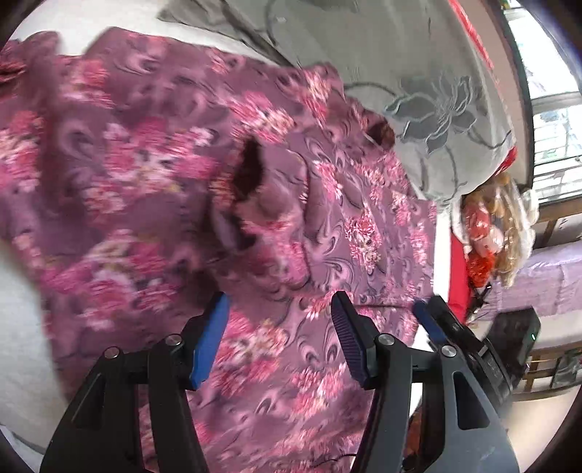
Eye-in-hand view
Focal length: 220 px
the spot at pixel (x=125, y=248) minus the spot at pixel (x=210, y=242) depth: -31 millimetres
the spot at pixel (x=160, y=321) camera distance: 95 millimetres
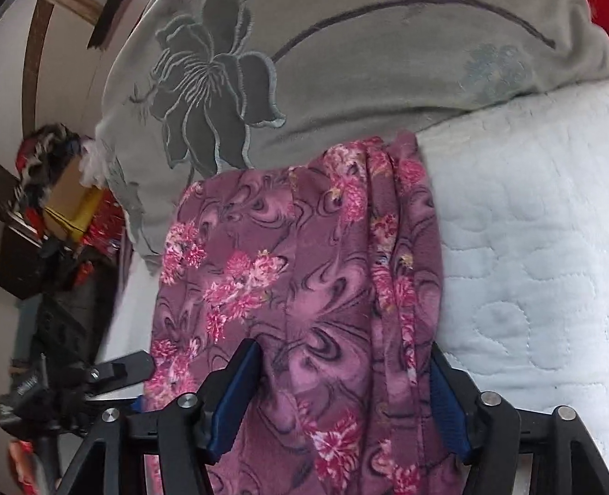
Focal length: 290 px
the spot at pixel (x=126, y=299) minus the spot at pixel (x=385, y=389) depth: 458 millimetres
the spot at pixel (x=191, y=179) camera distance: 264 millimetres
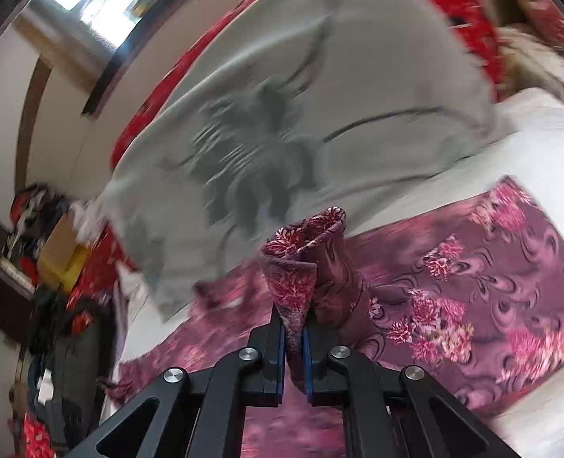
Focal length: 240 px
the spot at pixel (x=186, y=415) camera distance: 49 millimetres
